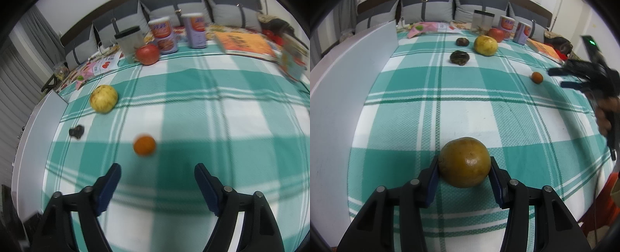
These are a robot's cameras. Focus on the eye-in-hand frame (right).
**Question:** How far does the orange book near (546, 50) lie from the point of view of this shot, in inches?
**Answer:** 16.4 inches.

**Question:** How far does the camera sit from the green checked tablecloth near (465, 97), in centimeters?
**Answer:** 18.0 centimeters.

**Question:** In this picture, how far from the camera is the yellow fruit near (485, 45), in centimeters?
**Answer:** 23.9 centimeters.

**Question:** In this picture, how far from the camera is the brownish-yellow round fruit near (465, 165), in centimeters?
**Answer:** 8.6 centimeters.

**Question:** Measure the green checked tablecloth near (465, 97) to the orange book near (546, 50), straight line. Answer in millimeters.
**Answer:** 615 millimeters.

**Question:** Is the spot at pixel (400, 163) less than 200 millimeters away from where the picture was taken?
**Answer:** Yes.

